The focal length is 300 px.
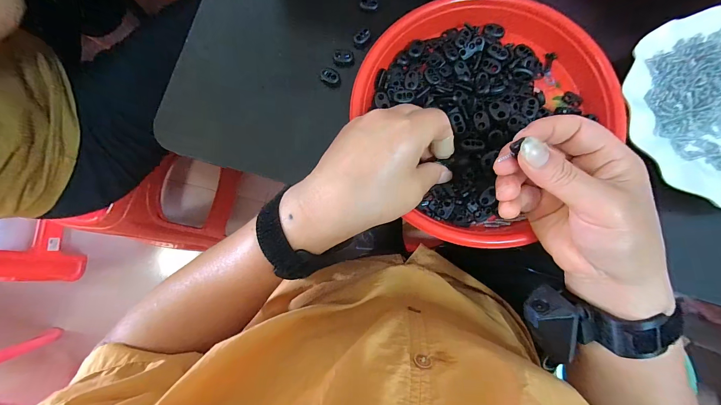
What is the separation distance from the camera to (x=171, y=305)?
0.243 m

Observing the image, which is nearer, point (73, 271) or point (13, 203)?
point (13, 203)

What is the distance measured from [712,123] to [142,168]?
0.796 meters

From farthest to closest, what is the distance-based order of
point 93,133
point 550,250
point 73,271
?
point 73,271
point 93,133
point 550,250

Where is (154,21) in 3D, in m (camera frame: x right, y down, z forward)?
(-0.372, -0.327, 0.550)

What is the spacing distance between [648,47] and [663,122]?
0.072m

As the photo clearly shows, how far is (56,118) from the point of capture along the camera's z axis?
448mm

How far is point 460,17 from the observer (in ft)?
1.025

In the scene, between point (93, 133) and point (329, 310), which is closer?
point (329, 310)

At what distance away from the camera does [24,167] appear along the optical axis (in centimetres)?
42.3

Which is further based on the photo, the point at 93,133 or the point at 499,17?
the point at 93,133

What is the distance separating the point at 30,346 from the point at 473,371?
1324 millimetres

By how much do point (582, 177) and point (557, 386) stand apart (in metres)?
0.155

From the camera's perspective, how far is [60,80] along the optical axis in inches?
18.24

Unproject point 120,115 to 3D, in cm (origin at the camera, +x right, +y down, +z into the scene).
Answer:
(-41.3, -15.0, 52.3)

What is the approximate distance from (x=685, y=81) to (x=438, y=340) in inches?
12.99

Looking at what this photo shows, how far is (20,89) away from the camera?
16.39 inches

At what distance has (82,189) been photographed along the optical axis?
495 millimetres

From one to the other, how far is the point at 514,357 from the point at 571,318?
52 millimetres

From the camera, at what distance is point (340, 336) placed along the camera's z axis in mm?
251

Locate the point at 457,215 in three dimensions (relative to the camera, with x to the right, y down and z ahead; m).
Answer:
(0.090, 0.012, 0.282)

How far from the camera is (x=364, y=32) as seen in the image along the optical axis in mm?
322

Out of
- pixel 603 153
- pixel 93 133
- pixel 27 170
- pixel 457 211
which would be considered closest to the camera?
pixel 603 153
